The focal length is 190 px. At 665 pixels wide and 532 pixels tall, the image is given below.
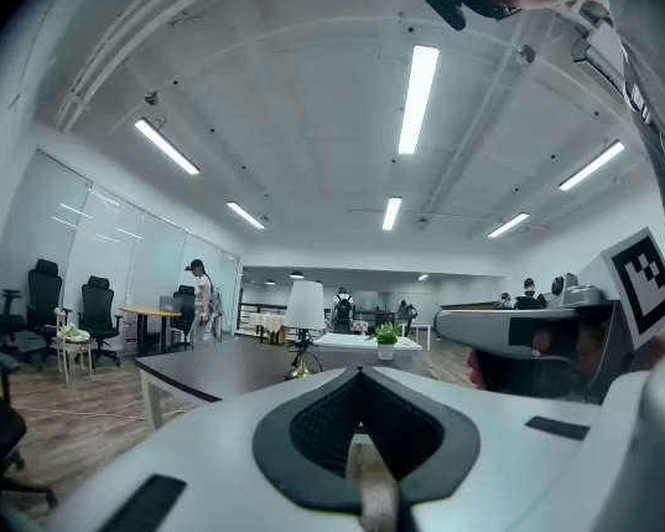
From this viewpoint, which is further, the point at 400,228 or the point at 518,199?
the point at 400,228

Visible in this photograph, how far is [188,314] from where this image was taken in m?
3.21

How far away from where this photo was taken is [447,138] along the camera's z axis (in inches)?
95.50

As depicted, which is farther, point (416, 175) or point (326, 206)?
point (326, 206)

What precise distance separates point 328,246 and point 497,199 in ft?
15.31

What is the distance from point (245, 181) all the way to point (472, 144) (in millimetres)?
4632

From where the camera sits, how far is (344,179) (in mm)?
3989

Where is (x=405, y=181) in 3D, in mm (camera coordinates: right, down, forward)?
(1558, -1874, 3732)

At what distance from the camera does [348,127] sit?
8.817 ft

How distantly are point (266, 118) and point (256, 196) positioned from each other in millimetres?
2307

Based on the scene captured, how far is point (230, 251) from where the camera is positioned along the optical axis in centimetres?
525.1

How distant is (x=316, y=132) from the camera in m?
2.86

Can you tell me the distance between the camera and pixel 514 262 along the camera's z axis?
4229mm

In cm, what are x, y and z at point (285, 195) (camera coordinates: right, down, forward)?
(-126.5, -187.9, 483.7)

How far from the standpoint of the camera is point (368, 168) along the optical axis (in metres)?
3.55

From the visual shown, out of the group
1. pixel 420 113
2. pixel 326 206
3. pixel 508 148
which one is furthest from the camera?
pixel 326 206

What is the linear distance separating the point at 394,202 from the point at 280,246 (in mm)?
3920

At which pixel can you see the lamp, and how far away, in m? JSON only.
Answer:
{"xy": [305, 306], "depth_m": 0.718}
